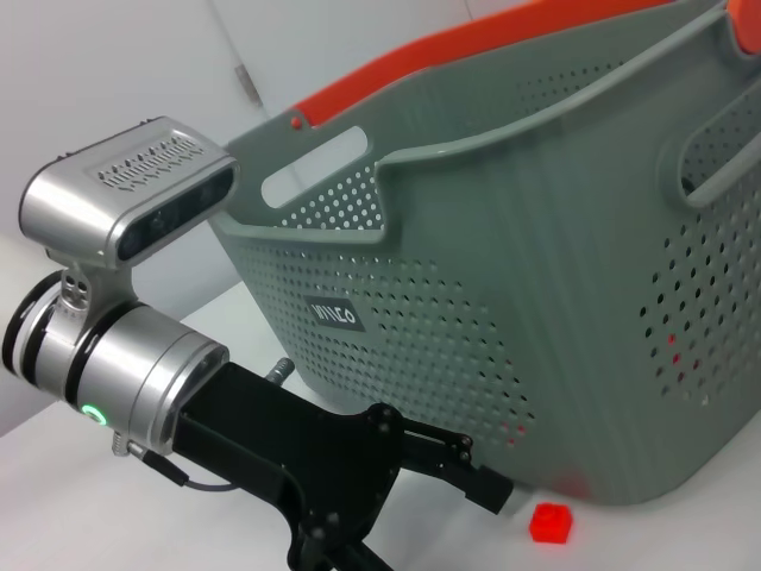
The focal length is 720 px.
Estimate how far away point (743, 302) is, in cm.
33.2
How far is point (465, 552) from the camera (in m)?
0.362
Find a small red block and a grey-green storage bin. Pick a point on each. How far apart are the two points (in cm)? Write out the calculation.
Small red block: at (553, 520), depth ≈ 34.4 cm
Grey-green storage bin: at (538, 282), depth ≈ 28.4 cm
Difference in the image plane ≈ 11.4 cm
Depth difference = 34.4 - 28.4 = 6.0 cm
Distance = √(difference in the image plane² + depth difference²) = √(11.4² + 6.0²) = 12.9 cm
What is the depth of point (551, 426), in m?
0.331
